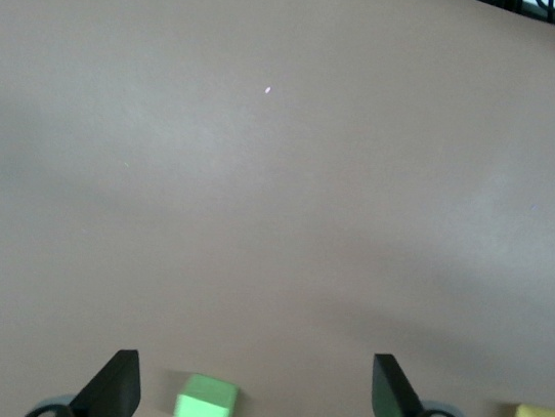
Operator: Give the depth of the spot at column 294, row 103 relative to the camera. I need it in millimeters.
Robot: 505
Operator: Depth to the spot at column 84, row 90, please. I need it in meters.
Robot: 0.525
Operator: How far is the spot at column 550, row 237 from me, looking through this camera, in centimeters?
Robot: 48.7
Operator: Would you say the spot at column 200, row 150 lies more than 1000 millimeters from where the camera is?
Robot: no
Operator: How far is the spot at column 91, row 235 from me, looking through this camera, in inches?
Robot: 20.9
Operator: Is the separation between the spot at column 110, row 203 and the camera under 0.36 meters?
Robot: no
